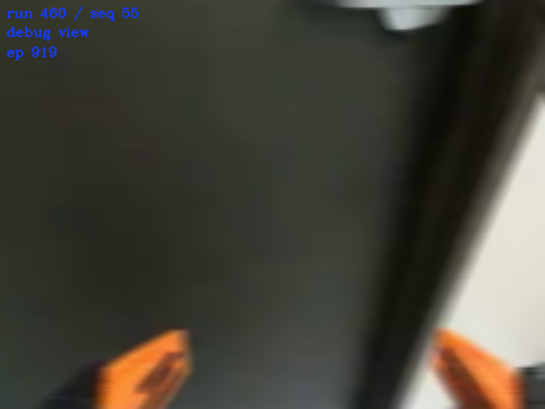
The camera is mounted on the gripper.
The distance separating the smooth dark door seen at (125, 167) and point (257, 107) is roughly 0.131 m.
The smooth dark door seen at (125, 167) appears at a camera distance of 0.319 m.
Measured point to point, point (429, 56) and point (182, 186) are 0.289 m apart.
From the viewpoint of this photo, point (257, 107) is 0.331 m away.
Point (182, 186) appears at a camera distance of 0.343 m.
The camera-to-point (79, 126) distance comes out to 0.296 m.
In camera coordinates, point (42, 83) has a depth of 0.277 m.
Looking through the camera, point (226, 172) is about 0.350 m away.
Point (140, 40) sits 0.283 m from the camera.
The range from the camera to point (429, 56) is 0.363 m.
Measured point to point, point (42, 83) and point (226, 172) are 0.154 m apart.
